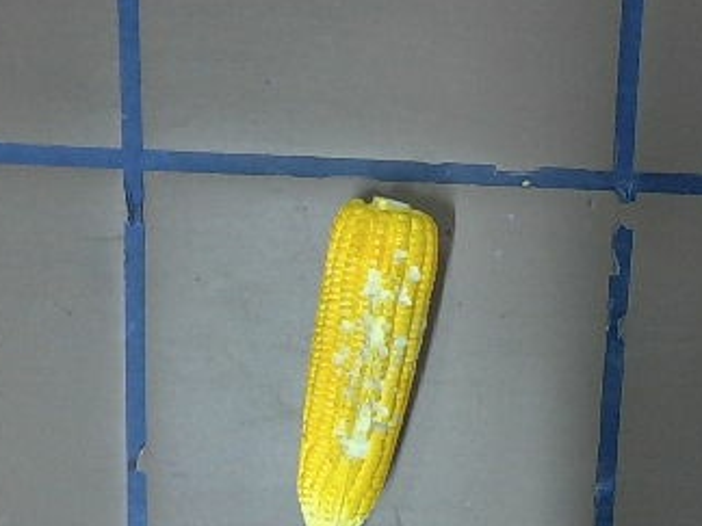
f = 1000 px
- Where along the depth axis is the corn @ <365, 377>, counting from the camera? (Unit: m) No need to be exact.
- 0.46 m
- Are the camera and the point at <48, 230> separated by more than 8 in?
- yes
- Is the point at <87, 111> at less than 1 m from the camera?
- yes
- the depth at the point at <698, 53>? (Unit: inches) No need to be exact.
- 18 in
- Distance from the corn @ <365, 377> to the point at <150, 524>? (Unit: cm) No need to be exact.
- 15 cm
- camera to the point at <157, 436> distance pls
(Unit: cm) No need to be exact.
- 53 cm
